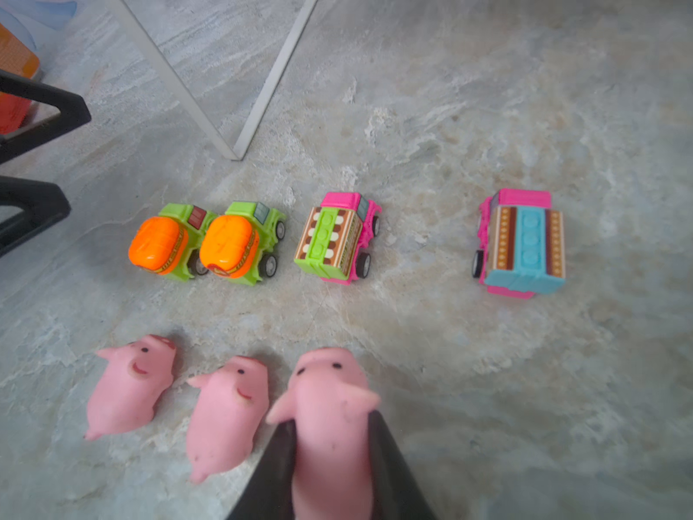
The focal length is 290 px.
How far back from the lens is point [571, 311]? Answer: 135 millimeters
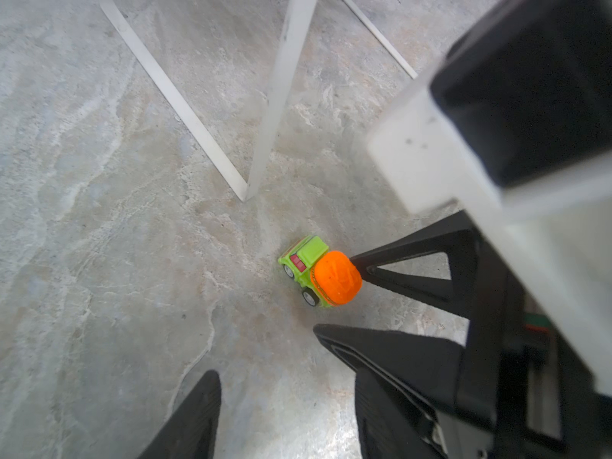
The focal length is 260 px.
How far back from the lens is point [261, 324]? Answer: 165 millimeters
